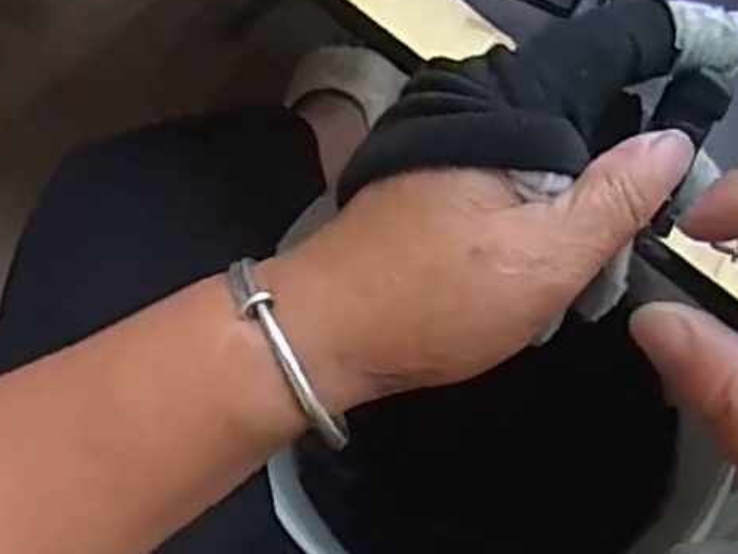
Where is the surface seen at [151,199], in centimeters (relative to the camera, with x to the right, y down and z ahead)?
(-11.3, -4.1, 50.6)

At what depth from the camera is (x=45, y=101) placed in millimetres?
914

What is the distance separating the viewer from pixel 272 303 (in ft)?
0.793

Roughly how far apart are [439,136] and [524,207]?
2.8 cm

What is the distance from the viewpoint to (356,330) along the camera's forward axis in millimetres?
230

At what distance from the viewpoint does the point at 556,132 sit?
0.223 meters

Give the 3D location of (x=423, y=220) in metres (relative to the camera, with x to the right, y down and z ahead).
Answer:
(0.014, -0.014, 0.222)

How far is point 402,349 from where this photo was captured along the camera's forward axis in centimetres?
23.0

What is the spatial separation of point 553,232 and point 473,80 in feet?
0.140

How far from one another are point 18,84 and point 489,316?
0.760 metres

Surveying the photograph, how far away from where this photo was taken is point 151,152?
1.636 feet

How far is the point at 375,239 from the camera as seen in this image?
22.7 cm

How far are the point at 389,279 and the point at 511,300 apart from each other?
0.030 m

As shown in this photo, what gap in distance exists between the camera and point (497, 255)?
0.219 metres

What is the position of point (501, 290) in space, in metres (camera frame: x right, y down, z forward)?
(0.033, 0.003, 0.222)

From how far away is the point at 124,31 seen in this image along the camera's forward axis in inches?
36.12

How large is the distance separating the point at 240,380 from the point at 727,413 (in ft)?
0.392
